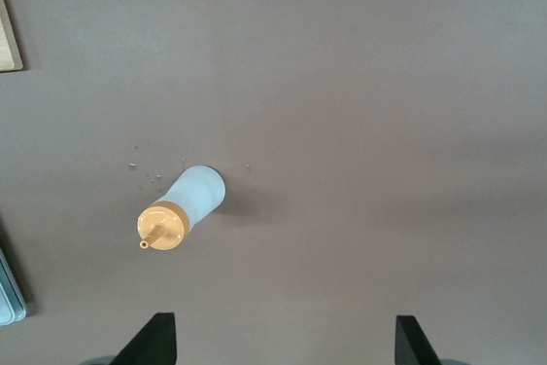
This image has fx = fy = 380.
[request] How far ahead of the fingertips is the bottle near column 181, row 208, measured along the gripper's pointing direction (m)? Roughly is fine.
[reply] 0.27 m.
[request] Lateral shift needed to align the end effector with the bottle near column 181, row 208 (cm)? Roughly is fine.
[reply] 14 cm to the left or so.
